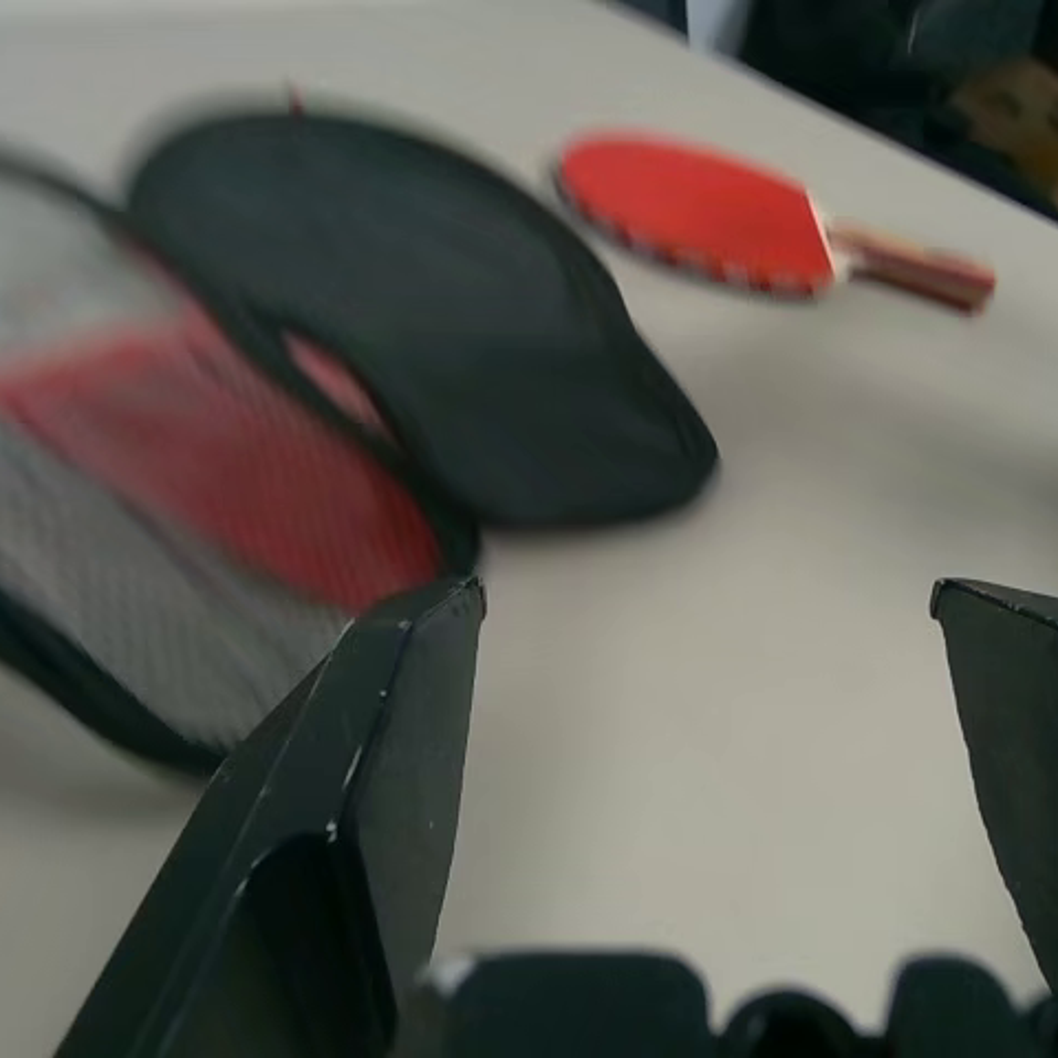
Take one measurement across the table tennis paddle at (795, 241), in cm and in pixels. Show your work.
True size: about 25.6 cm
Opposite edges: (561, 163), (983, 304)
Size in the image = sqrt((983 - 561)^2 + (304 - 163)^2) = 445 px
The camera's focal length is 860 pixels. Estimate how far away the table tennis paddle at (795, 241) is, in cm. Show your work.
Depth = focal length * true size / size in the image = 860 * 25.6 / 445 = 49.5 cm
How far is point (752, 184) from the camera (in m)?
0.521
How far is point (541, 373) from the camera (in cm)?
32.2
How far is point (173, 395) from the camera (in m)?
0.239
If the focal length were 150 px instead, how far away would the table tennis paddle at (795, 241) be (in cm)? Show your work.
Depth = focal length * true size / size in the image = 150 * 25.6 / 445 = 8.6 cm
